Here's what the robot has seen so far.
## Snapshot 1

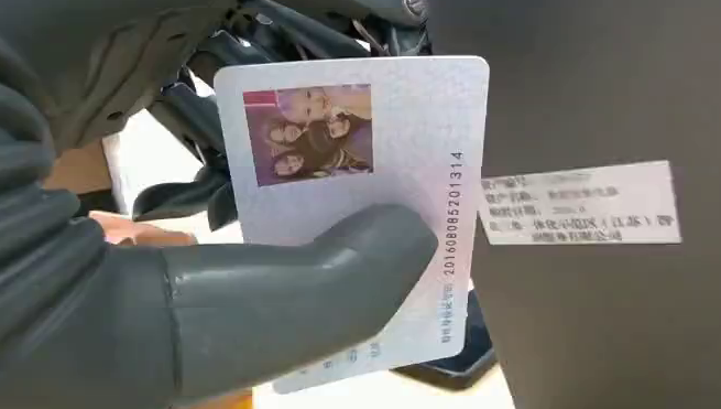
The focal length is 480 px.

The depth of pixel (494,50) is 14.5 cm.
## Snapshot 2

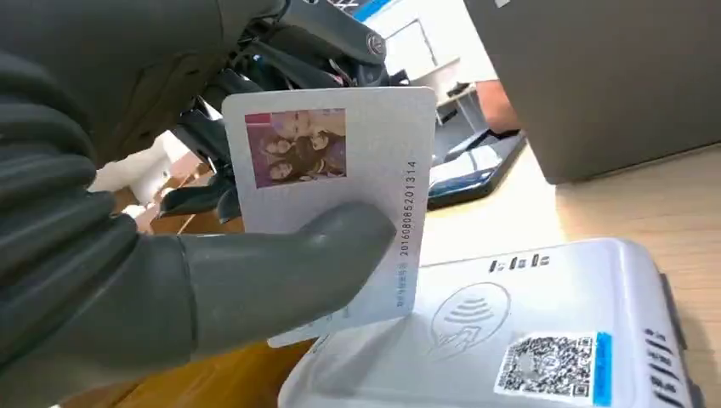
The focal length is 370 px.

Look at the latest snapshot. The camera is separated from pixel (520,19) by 19.2 cm.
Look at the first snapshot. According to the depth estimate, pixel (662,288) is 14.7 cm from the camera.
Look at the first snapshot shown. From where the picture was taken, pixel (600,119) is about 13.5 cm away.
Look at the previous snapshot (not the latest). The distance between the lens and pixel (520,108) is 14.9 cm.
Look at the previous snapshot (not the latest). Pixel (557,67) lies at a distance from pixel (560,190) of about 4.1 cm.
